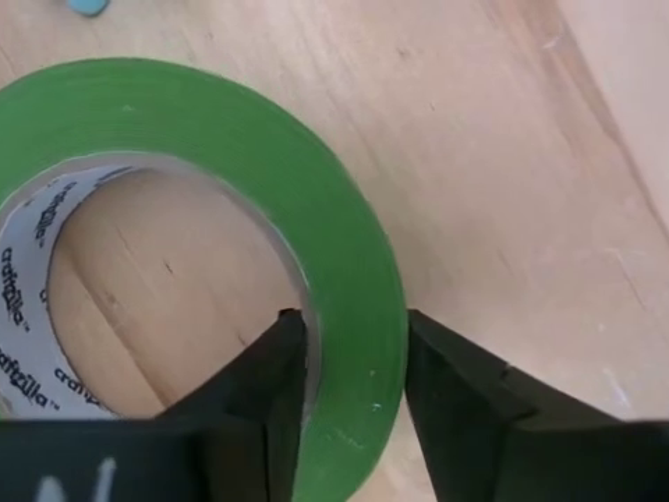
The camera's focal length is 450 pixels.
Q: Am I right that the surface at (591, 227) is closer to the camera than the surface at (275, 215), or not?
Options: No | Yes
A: No
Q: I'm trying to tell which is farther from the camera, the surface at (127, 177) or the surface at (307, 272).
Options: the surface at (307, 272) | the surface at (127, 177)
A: the surface at (127, 177)
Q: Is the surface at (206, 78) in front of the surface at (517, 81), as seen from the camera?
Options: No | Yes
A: Yes
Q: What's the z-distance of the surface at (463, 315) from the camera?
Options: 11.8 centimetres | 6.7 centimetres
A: 11.8 centimetres
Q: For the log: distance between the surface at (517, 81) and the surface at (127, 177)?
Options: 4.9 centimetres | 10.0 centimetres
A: 10.0 centimetres
